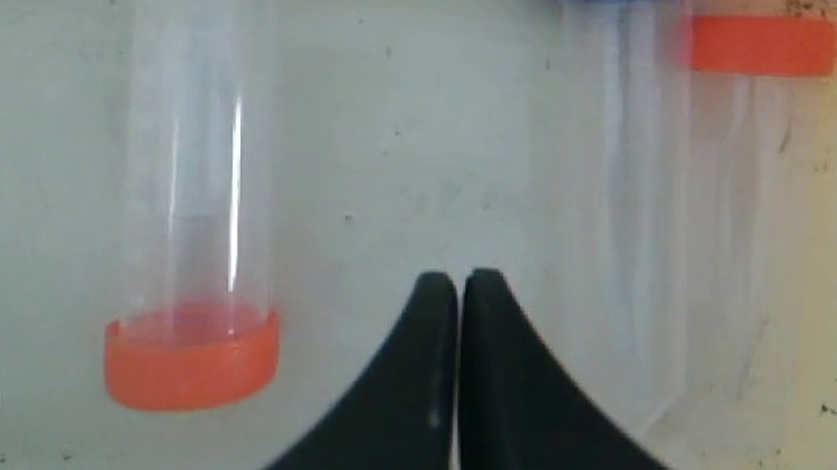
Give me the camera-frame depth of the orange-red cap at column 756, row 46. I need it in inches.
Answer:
7 in
